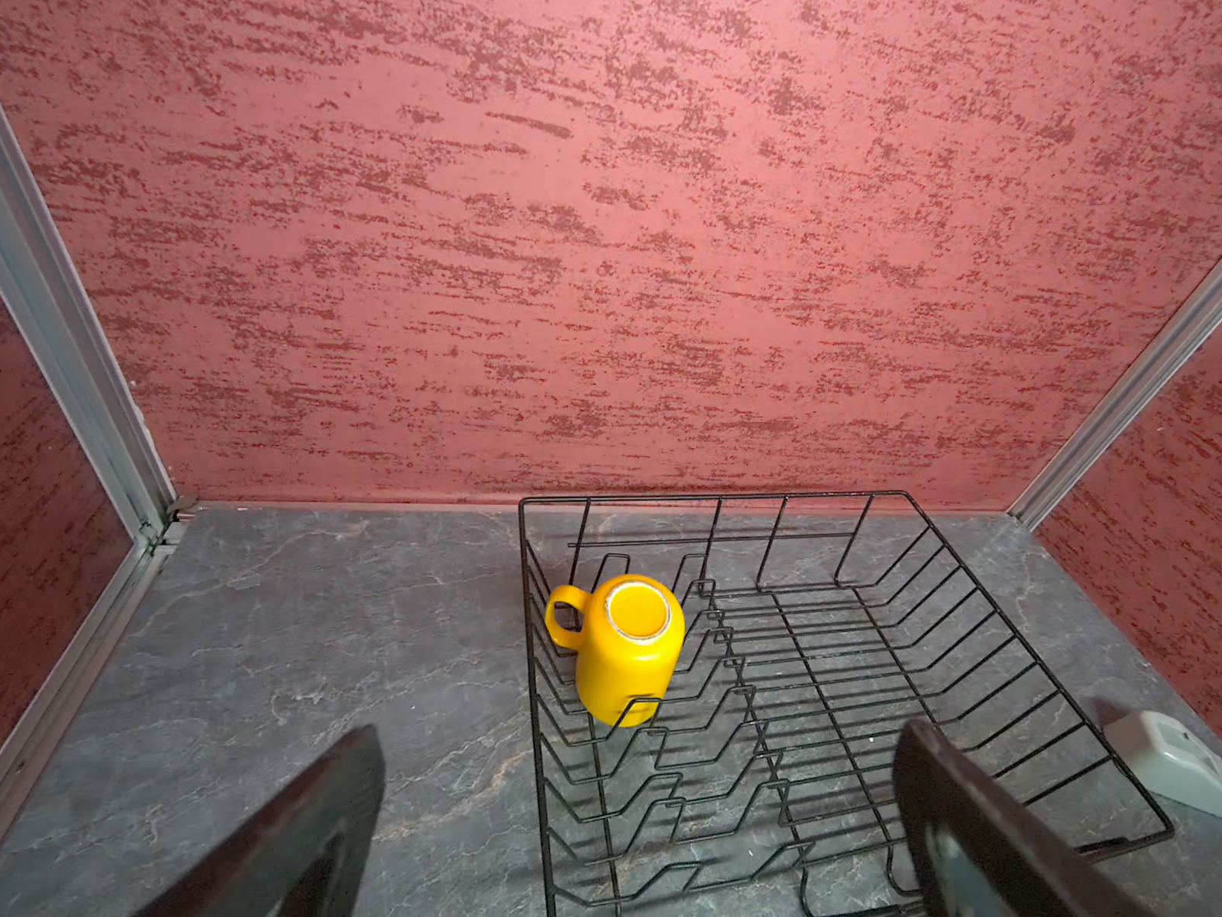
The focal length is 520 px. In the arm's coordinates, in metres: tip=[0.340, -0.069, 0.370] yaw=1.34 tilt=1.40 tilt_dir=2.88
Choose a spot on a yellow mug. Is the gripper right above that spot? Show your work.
Yellow mug: at (627, 646)
Spot straight below the gripper: below the picture
Error right in the picture ≈ 0.040 m
Error up in the picture ≈ 0.181 m
Picture right, in the arm's axes = (cos(yaw), sin(yaw)) = (cos(1.34), sin(1.34)) = (0.229, 0.973)
Picture up, in the arm's axes = (-sin(yaw), cos(yaw)) = (-0.973, 0.229)
Move = error right × picture right + error up × picture up = 0.040 × (0.229, 0.973) + 0.181 × (-0.973, 0.229) = (-0.167, 0.080) m
Target = tip + move = (0.340, -0.069) + (-0.167, 0.080) = (0.173, 0.011) m
Length of the move = √((-0.167)² + 0.080²) = 0.185 m
Lined up (within 0.02 m)? 0.185 ≥ 0.02, so no
